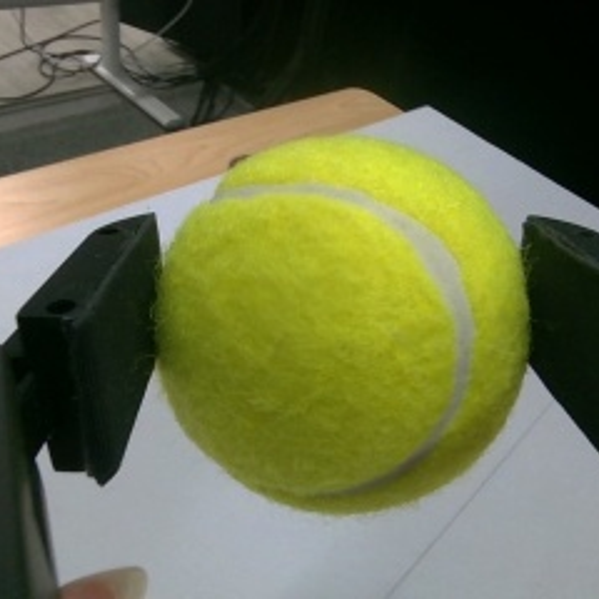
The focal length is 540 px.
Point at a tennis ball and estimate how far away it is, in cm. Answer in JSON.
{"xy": [343, 318], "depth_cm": 8.2}
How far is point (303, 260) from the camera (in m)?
0.084
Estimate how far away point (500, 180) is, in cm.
54.3
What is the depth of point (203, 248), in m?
0.093
